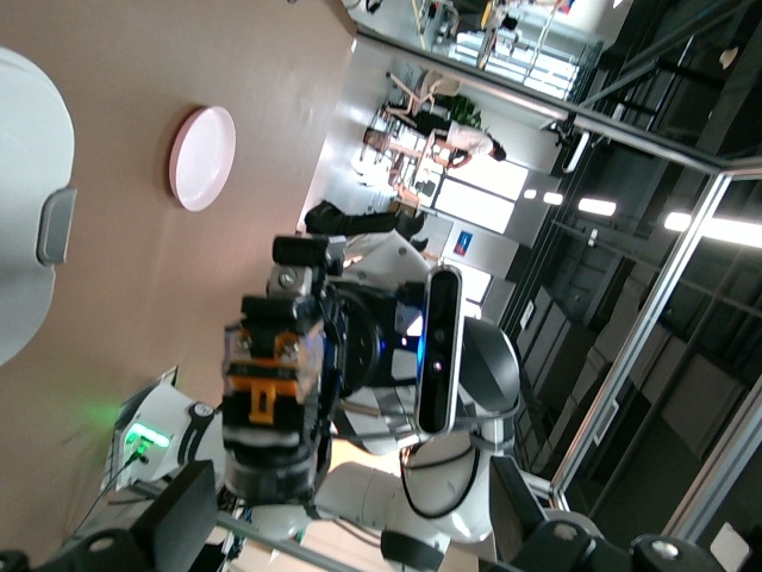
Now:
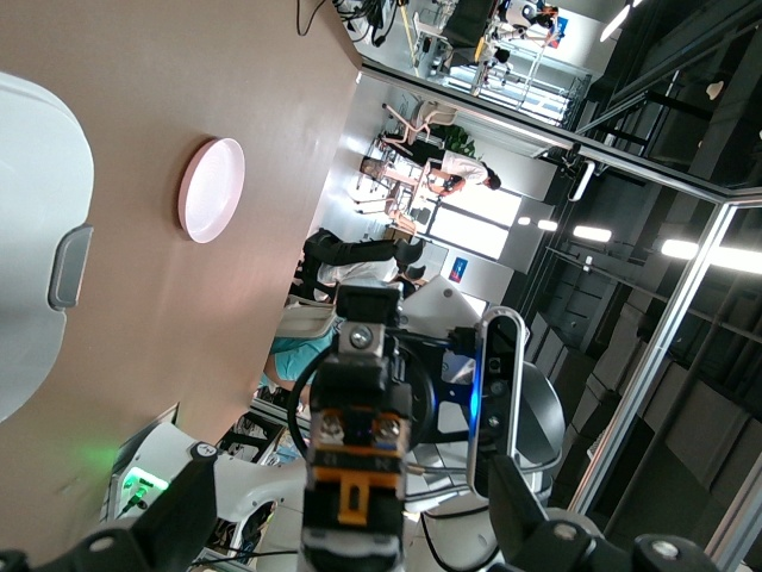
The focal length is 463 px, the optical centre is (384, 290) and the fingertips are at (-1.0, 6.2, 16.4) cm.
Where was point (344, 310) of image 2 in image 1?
[279, 257]
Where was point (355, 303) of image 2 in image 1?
[289, 251]
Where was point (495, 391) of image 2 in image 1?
[438, 338]
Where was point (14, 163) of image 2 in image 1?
out of view
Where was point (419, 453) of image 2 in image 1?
[383, 401]
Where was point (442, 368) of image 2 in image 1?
[395, 320]
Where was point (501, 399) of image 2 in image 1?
[444, 346]
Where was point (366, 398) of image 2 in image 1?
[280, 325]
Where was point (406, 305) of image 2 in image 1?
[365, 262]
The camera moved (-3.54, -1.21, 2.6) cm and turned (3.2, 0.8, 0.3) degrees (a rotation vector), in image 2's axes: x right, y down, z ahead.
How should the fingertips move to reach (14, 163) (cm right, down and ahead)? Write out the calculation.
Same point in image 1: out of view, so can't triangulate
Depth ≈ 26.1 cm
Right of the camera ≈ -21.1 cm
Down from the camera ≈ -7.2 cm
From the fingertips = (right, down, depth) - fingertips = (-21.1, -7.2, 26.1) - (-1.0, 6.2, 16.4) = (-20.1, -13.4, 9.7) cm
If I closed now, would that point be between the fingertips? no
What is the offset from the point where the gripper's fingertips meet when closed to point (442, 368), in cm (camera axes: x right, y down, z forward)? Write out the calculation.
Same point in image 1: (395, 320)
Lens distortion: small
Without the rotation = (395, 320) rotated by (-3.2, -0.8, -0.3) degrees = (389, 346)
Disparity in x = 389 - 442 = -53 px
Pixels from centre = 389 - 384 = 5 px
Depth = (focal length * move right - pixels from centre * move ahead) / disparity = (463 * (-3.54) - 5 * 2.6) / (-53) = (-1639.02 - 13) / (-53) = -1652.02 / (-53) = 31.2 cm
Right of the camera = (x - centre x) * depth / focal length = (442 - 384) * 31.2 / 463 = 3.9 cm
Down from the camera = (y - centre y) * depth / focal length = (368 - 290) * 31.2 / 463 = 5.3 cm
From the fingertips = (right, down, depth) - fingertips = (3.9, 5.3, 31.2) - (-1.0, 6.2, 16.4) = (4.9, -0.9, 14.8) cm
If I closed now, would that point be between the fingertips? no
